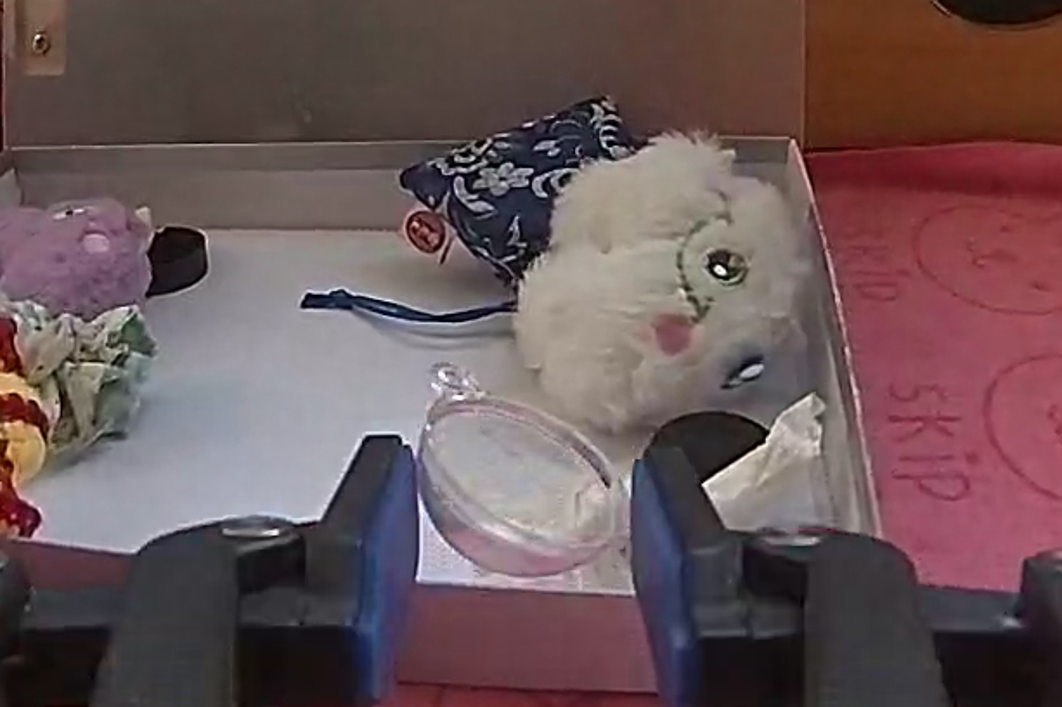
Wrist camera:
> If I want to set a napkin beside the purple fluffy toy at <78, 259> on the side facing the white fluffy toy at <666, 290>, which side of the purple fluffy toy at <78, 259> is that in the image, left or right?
right
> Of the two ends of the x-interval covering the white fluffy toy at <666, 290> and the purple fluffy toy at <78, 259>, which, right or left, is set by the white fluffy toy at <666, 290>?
right
